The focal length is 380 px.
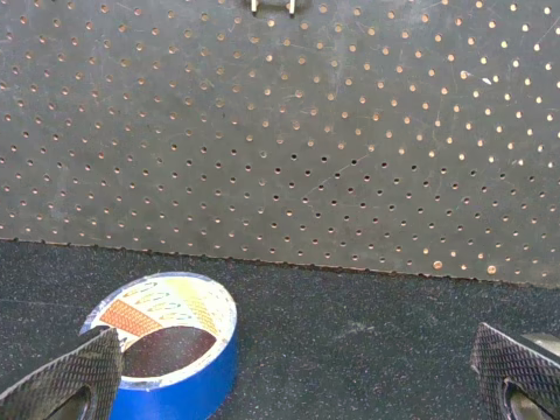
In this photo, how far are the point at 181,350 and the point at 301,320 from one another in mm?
93

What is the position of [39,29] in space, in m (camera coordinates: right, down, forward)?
(-0.189, -0.142, 0.308)

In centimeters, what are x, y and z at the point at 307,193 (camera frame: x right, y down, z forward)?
(2.4, -1.5, 33.6)

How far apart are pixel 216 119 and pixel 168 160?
5.7 cm

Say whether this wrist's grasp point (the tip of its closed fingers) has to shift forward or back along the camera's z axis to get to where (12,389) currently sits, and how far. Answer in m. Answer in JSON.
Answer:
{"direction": "back", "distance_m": 0.032}

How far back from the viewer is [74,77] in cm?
31.9

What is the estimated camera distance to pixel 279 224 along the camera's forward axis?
349mm

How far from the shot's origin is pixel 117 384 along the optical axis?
96 millimetres

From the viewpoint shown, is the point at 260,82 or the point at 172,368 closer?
the point at 172,368

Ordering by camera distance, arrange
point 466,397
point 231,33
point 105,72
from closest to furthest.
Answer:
point 466,397 → point 231,33 → point 105,72

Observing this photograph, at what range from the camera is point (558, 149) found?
0.306m

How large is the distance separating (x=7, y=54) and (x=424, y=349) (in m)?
0.402

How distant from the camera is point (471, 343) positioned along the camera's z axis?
28.7cm

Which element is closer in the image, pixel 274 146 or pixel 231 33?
pixel 231 33

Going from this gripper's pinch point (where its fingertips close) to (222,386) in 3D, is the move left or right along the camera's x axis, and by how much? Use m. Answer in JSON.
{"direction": "left", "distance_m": 0.040}

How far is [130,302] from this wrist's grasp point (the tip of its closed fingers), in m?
0.189

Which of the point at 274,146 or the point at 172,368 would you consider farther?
the point at 274,146

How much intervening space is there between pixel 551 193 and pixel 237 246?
11.11 inches

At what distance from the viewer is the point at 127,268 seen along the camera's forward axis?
1.146ft

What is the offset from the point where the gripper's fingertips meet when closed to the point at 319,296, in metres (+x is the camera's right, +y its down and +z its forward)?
(0.029, 0.044, 0.229)

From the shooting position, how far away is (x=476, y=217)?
0.330m

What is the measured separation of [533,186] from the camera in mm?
317

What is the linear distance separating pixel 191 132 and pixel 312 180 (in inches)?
4.31

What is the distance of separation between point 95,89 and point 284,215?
0.189m

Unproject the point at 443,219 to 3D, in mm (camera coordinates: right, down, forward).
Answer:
(146, 9, 334)

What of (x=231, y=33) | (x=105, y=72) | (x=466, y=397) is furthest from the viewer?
(x=105, y=72)

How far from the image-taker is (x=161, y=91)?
316 millimetres
